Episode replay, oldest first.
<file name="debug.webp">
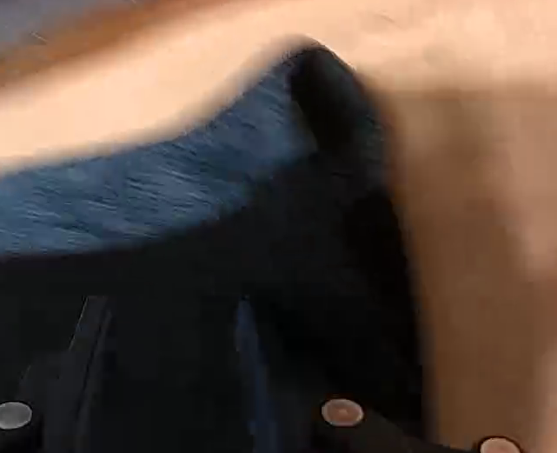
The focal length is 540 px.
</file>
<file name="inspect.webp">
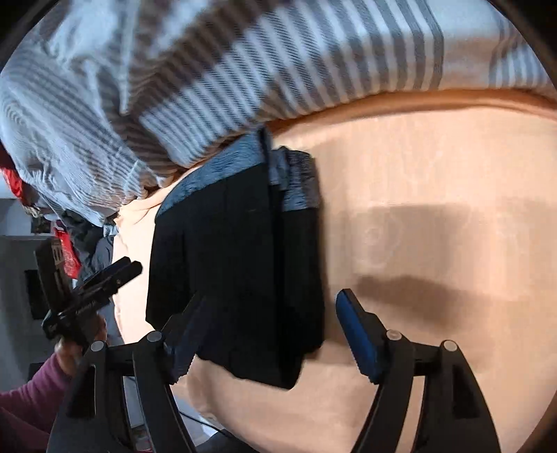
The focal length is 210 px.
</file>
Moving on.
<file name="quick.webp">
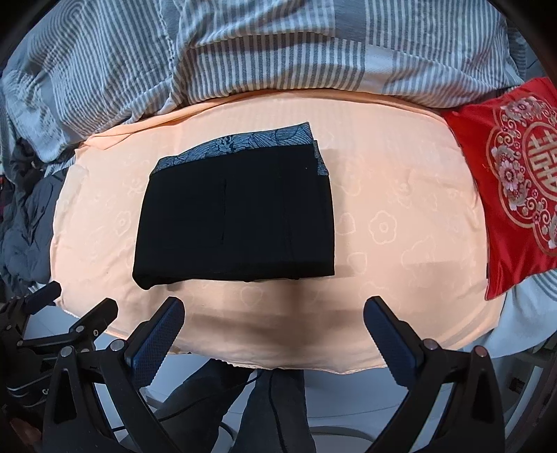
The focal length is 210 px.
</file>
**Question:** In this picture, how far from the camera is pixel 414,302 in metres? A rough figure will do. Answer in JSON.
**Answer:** {"answer_m": 0.27}

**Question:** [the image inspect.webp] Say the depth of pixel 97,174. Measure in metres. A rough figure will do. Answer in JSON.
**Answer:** {"answer_m": 0.30}

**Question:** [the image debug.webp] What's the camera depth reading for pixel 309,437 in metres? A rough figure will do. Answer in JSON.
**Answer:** {"answer_m": 0.08}

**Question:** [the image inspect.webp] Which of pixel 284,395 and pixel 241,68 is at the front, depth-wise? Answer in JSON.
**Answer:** {"answer": "pixel 241,68"}

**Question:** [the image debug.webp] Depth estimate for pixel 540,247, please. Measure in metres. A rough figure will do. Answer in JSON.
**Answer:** {"answer_m": 0.13}

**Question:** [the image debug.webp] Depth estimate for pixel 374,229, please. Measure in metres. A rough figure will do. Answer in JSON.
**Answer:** {"answer_m": 0.14}

